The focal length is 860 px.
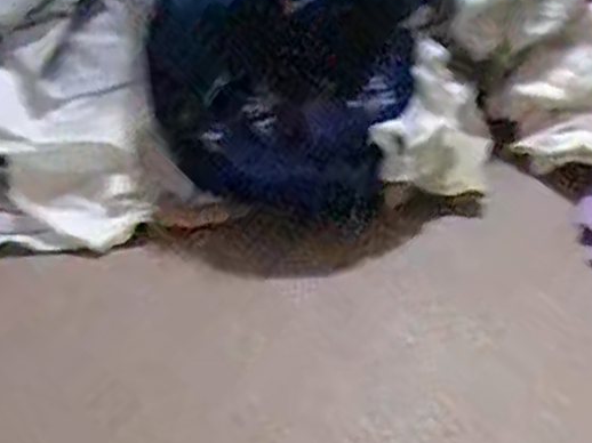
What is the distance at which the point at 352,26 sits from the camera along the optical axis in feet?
2.154

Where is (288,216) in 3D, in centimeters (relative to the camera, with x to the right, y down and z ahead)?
(-0.5, -0.4, 66.0)

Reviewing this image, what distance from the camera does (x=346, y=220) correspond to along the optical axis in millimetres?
658

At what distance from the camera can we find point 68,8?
0.766 metres

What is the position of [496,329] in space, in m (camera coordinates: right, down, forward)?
(0.133, 0.071, 0.556)

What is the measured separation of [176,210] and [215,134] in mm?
66

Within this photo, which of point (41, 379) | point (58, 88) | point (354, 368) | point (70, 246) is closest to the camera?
point (354, 368)

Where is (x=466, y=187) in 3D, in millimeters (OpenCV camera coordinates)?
(133, -26, 661)

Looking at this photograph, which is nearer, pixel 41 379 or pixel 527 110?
pixel 41 379

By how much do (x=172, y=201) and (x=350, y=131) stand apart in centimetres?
14.8

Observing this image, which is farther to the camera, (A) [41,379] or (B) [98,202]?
(B) [98,202]

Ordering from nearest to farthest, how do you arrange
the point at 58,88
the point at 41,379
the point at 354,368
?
the point at 354,368 < the point at 41,379 < the point at 58,88

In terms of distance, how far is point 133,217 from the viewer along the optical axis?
67.5cm

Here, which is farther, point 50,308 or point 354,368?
point 50,308

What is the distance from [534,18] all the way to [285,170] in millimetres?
253

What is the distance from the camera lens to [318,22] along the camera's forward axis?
25.56 inches

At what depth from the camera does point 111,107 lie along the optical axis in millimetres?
730

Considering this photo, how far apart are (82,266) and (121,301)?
40mm

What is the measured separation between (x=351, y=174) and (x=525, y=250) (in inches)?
5.72

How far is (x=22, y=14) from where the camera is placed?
80.1 centimetres

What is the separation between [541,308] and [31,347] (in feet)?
1.159

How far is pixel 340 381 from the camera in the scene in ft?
1.738

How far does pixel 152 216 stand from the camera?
0.674 meters
